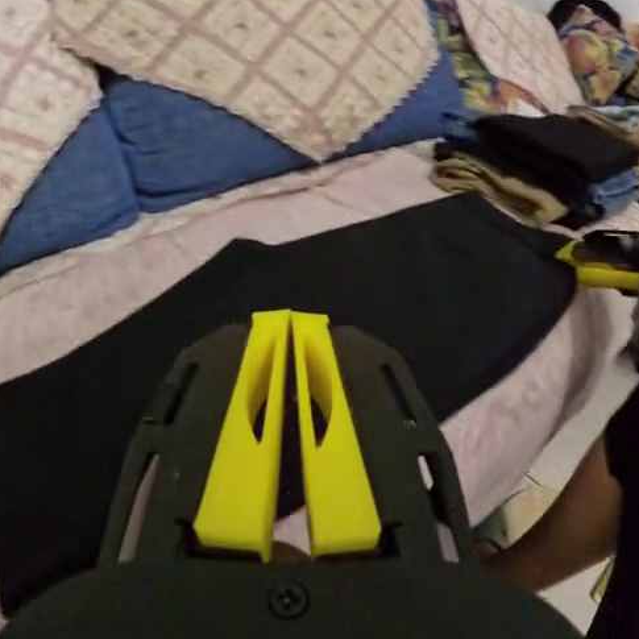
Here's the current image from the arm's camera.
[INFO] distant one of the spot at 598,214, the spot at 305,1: The spot at 305,1
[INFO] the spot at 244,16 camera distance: 34.8 inches
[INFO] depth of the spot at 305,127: 41.2 inches
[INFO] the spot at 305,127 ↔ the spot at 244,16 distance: 15.8 inches
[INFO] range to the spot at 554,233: 28.7 inches
